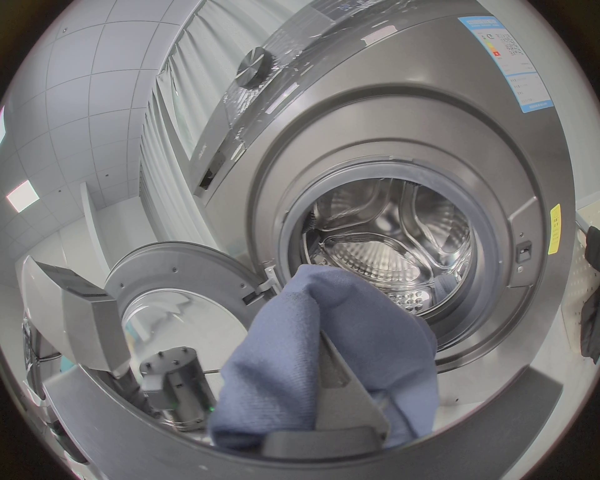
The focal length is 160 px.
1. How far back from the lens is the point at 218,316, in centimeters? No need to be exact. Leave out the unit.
27
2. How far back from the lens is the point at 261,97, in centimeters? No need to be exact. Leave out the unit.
16
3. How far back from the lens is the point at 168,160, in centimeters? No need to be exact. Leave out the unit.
119
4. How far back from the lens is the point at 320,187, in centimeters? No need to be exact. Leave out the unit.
19
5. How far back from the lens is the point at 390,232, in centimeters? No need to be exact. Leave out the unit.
44
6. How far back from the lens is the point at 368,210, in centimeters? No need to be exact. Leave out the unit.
45
